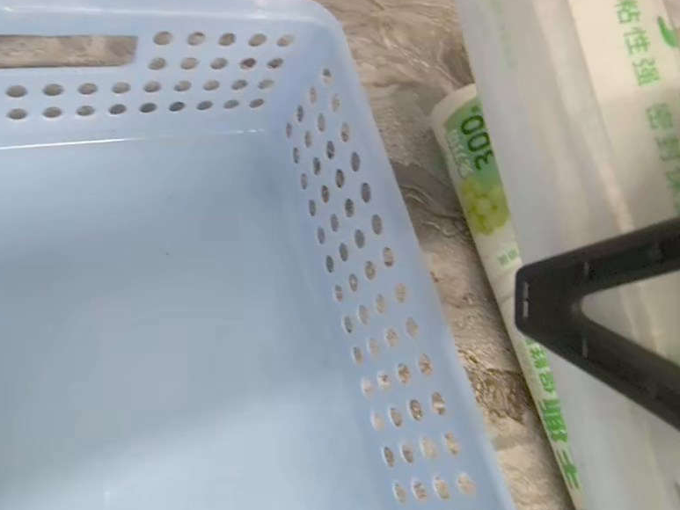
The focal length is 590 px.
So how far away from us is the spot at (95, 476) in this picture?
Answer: 23 cm
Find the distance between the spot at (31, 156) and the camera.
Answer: 27 cm
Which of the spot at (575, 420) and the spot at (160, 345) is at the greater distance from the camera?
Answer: the spot at (160, 345)
